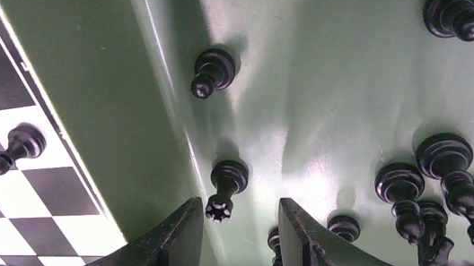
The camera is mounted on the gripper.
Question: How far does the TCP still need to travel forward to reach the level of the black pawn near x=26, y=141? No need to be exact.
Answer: Roughly 0.02 meters.

